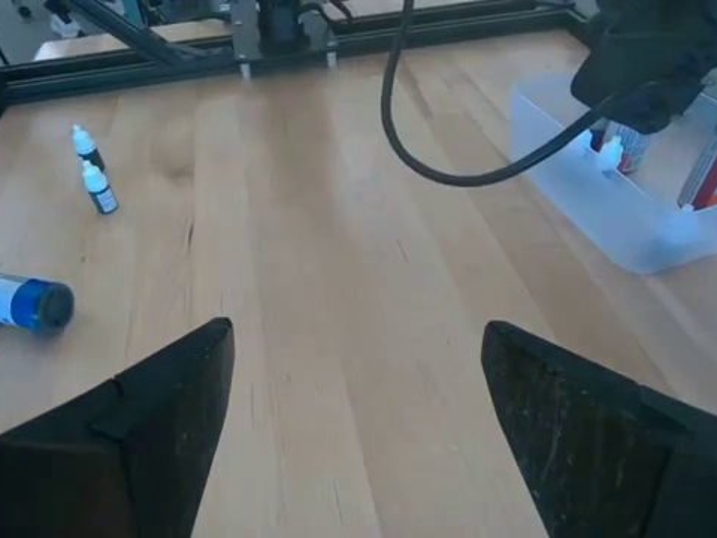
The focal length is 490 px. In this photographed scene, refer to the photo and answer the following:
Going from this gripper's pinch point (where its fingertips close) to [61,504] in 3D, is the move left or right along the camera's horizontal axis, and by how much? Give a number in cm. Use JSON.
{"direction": "left", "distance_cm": 2.9}

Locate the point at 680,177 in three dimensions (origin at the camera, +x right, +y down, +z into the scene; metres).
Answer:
(0.273, -0.078, 0.437)

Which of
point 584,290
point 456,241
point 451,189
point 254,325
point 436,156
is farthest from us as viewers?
point 436,156

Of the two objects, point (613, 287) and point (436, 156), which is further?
point (436, 156)

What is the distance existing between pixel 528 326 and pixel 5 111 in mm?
623

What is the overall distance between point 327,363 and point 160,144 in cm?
31.9

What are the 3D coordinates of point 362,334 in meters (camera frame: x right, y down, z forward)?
(0.002, 0.044, 0.328)

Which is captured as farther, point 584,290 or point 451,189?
point 451,189

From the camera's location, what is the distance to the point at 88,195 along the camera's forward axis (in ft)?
1.417

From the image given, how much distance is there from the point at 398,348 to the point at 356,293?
0.054 m

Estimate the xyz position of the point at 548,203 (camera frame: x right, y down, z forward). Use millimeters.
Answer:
(158, -54, 419)

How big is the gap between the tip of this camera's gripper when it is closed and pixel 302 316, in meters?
0.231

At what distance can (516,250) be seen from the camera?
0.382 m

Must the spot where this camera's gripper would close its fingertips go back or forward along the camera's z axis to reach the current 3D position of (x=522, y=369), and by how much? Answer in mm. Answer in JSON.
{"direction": "back", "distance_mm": 17}

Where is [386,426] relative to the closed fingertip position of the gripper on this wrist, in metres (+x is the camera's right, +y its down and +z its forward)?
(0.015, 0.074, 0.174)

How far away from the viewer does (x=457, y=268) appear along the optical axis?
36.9 centimetres

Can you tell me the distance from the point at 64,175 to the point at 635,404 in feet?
1.692

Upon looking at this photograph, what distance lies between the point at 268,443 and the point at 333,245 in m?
0.164

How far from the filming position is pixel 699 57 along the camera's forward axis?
259mm

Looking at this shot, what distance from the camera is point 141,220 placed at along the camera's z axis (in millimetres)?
407

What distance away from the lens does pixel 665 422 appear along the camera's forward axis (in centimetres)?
6.8

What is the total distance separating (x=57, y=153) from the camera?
479mm

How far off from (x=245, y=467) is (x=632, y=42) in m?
0.311

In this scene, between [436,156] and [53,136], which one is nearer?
[436,156]

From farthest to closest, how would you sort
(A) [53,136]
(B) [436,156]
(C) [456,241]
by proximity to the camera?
1. (A) [53,136]
2. (B) [436,156]
3. (C) [456,241]

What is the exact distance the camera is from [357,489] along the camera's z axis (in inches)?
10.21

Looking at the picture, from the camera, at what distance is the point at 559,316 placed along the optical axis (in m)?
0.339
